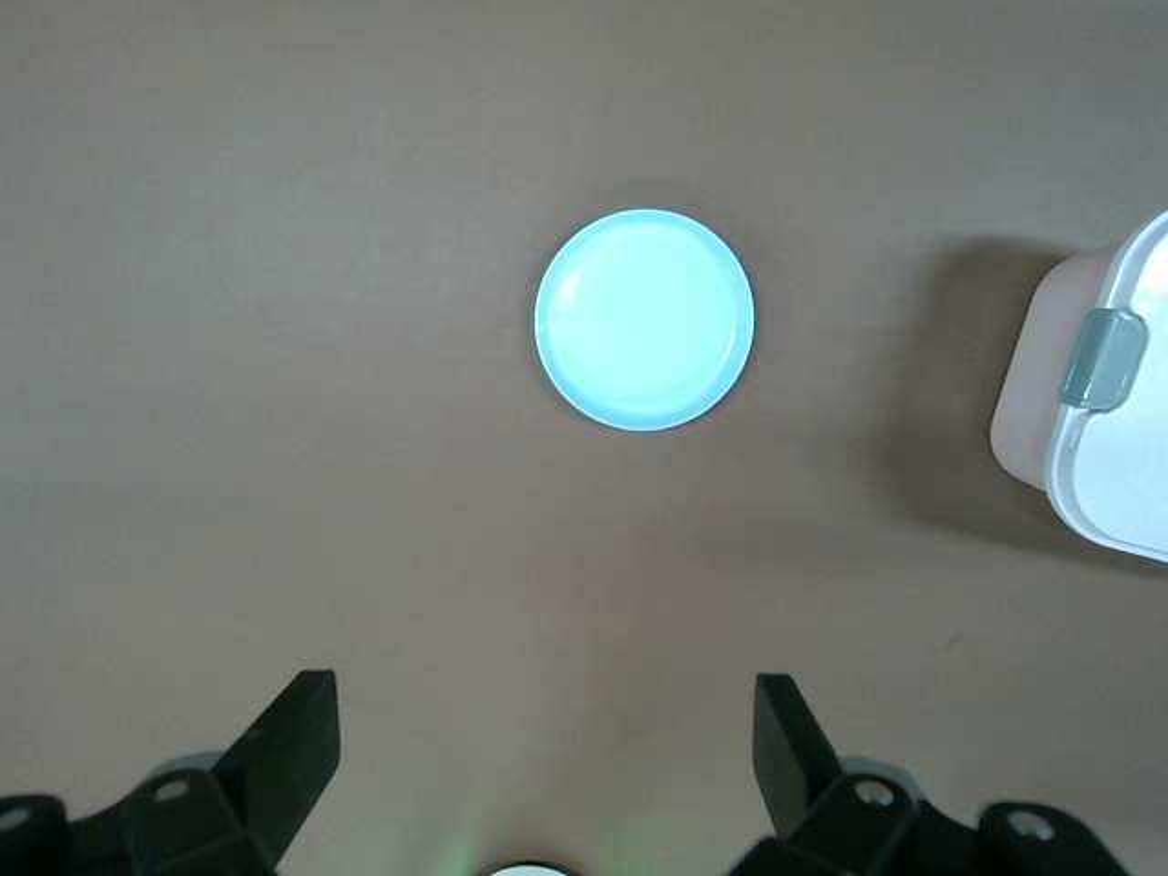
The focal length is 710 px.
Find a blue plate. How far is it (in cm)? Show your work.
Location: (643, 302)
Edges: (644, 210), (644, 429)
Span in pixels = 429 - 210 = 219 px
True span: about 18.5 cm
Depth = focal length * true span / span in pixels = 710 * 18.5 / 219 = 60.0 cm
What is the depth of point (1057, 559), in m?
0.637
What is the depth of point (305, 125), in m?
0.607
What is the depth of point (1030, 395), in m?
0.548
